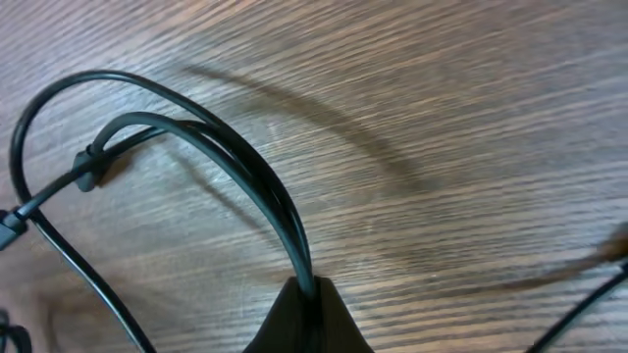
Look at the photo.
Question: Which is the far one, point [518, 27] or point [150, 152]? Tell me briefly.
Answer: Looks like point [150, 152].

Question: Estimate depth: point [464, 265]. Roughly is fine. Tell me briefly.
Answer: About 12 cm.

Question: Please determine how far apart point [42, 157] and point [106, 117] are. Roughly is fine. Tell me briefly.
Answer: About 5 cm apart.

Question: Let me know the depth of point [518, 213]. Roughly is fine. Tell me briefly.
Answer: I'd say 11 cm.

